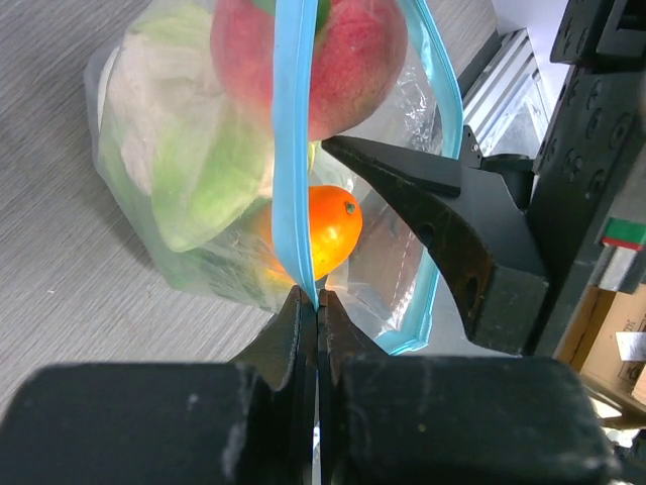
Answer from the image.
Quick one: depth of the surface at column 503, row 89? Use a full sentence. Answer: The picture puts the surface at column 503, row 89 at a depth of 60.7 centimetres.
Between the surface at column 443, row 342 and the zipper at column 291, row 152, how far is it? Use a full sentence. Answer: The estimated distance from the surface at column 443, row 342 to the zipper at column 291, row 152 is 56.3 centimetres.
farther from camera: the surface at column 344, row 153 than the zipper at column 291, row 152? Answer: yes
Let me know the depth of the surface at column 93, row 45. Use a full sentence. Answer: The surface at column 93, row 45 lies at roughly 28.7 centimetres from the camera.
